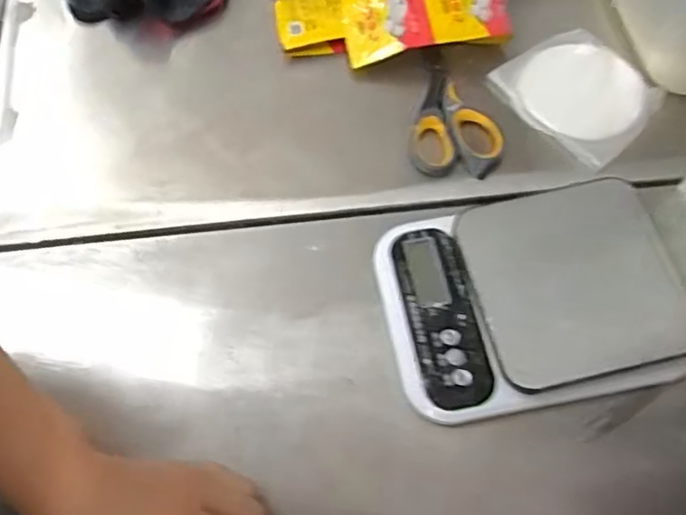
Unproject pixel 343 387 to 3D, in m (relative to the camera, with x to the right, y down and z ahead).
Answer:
(0.000, 0.090, 0.453)

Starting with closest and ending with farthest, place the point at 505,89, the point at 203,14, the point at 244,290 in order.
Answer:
the point at 244,290, the point at 505,89, the point at 203,14

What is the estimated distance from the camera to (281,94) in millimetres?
565

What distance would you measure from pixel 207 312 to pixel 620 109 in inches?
14.07

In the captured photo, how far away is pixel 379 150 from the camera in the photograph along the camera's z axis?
524 millimetres

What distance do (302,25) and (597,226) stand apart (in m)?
0.304

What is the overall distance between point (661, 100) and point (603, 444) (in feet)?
0.902

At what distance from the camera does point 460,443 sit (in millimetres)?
439

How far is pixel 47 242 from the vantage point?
50.7 cm

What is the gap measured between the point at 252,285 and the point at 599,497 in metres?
0.276

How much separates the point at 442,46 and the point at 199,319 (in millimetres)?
307

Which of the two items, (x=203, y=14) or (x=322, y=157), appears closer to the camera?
(x=322, y=157)

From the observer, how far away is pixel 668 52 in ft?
1.671

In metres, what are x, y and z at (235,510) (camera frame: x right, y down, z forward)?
(-0.062, 0.147, 0.378)

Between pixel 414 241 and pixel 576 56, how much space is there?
0.227 m

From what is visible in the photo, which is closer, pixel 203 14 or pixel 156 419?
pixel 156 419

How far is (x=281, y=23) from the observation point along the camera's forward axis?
0.588 m

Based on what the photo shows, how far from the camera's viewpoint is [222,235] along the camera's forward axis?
50.7 centimetres

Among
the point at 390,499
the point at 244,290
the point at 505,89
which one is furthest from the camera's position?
the point at 505,89

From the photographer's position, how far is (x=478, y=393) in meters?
0.426

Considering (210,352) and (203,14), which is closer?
(210,352)

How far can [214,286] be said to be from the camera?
1.606 ft

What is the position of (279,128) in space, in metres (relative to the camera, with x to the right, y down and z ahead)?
(-0.053, -0.107, 0.546)
